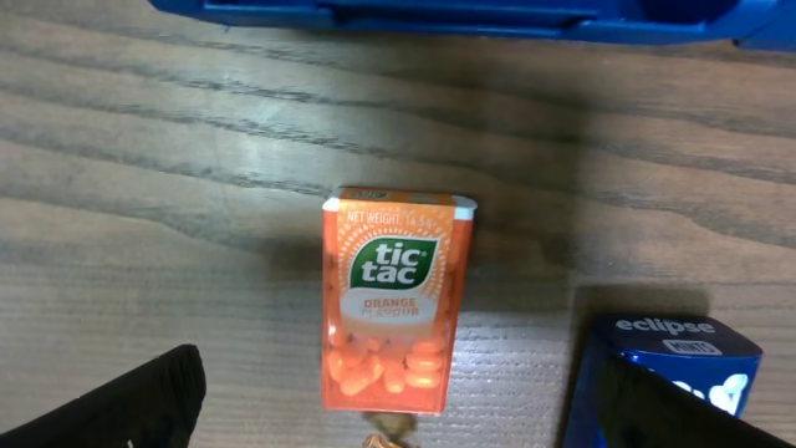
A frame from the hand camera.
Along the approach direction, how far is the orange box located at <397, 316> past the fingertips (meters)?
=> 0.018 m.
